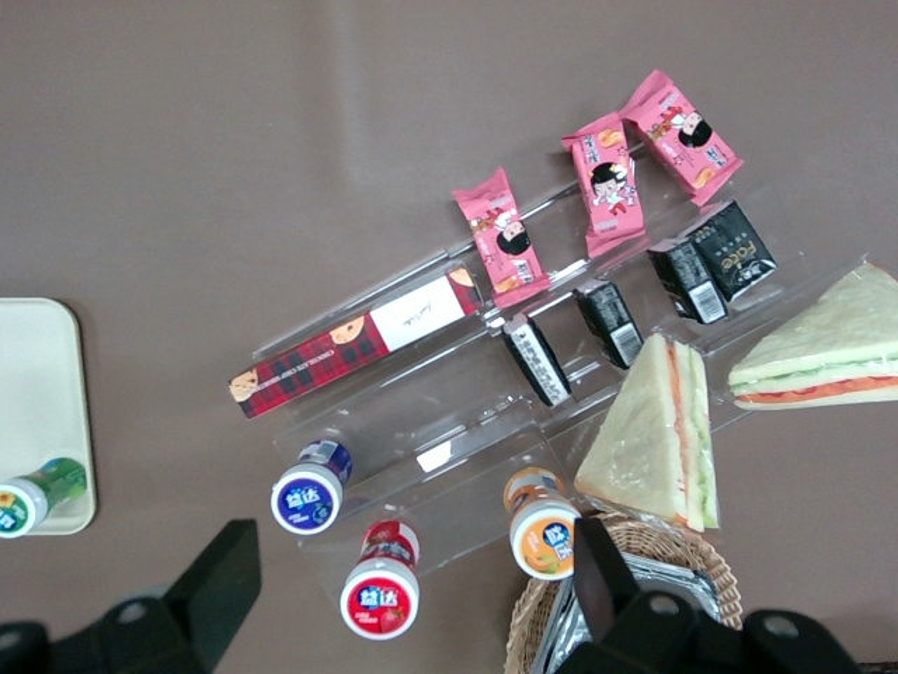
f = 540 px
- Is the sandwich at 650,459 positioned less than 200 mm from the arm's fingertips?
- No.
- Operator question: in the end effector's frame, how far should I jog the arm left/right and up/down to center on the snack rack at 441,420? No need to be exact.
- Move 1 cm to the left and 9 cm down.
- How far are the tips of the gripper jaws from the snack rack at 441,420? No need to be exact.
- Distance is 43 cm.
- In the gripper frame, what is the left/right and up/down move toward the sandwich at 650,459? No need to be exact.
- In the end effector's frame, pointing the fingers straight at the sandwich at 650,459 calls for a shift of 15 cm to the right and 6 cm down.
